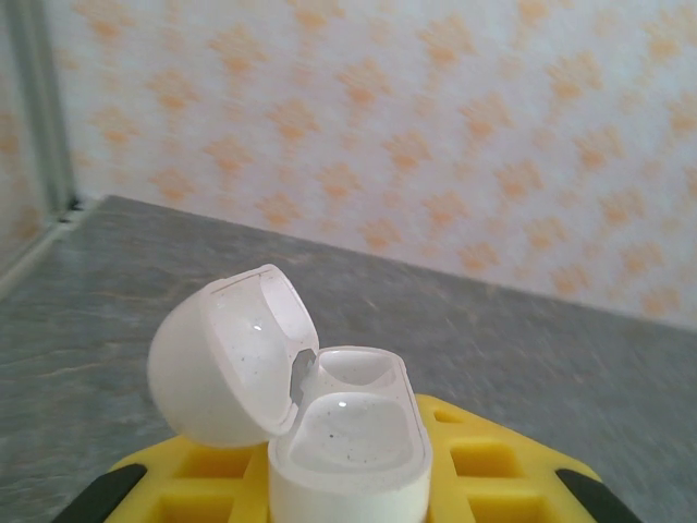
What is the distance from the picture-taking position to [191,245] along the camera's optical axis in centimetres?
53.9

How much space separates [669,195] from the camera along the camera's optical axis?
1.734 ft

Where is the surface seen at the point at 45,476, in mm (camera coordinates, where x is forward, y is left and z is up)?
(307, 216, -155)

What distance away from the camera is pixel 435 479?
61 mm

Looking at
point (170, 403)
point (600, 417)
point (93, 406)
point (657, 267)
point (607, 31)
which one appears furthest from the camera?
point (657, 267)

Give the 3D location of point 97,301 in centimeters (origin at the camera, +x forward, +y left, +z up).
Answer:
(43.8, 25.3, -4.0)

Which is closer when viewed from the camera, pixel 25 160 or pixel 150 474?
pixel 150 474

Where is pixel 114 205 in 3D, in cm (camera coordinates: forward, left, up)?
(56.7, 30.4, 7.6)

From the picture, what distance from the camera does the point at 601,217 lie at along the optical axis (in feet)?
1.817

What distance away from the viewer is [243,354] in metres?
0.066

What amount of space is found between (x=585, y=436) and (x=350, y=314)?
0.927ft

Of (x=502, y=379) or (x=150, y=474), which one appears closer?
(x=150, y=474)

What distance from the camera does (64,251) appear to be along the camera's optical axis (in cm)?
48.2

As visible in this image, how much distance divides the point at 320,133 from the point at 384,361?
0.458 meters

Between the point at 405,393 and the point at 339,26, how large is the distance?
0.456 metres

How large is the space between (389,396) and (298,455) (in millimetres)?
20

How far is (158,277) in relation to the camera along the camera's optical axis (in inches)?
19.05

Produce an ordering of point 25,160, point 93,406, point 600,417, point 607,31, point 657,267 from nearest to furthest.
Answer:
point 93,406
point 607,31
point 600,417
point 25,160
point 657,267

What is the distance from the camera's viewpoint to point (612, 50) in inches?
17.29

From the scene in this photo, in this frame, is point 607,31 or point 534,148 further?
point 534,148

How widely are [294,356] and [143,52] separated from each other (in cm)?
51.3

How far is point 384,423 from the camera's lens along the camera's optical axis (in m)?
0.067

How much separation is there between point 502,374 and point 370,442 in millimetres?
474
